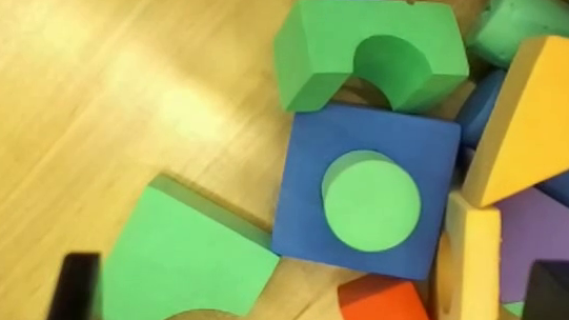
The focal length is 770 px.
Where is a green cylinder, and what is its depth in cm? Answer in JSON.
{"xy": [372, 201], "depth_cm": 31.6}
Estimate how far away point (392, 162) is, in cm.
33.1
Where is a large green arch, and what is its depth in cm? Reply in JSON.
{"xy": [164, 262], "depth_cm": 38.4}
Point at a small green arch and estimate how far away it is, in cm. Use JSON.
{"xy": [372, 17], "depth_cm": 33.8}
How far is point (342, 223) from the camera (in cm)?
32.0
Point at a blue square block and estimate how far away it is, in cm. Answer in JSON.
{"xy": [306, 172], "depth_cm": 36.5}
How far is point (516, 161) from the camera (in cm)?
30.9
